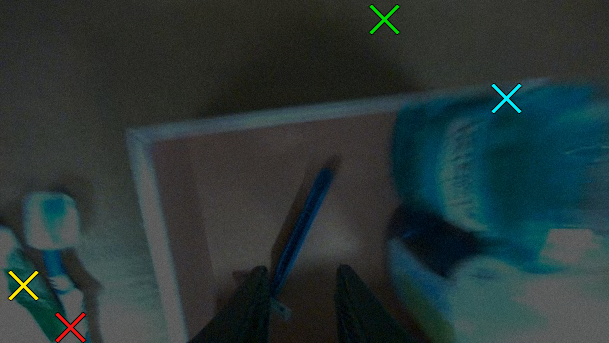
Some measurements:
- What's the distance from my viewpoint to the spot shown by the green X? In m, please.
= 0.23
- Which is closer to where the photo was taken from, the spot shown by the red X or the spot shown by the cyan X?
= spot shown by the cyan X
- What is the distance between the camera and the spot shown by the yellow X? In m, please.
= 0.21
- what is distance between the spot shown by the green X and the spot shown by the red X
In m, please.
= 0.32
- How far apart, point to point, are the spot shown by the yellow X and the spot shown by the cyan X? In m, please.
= 0.31
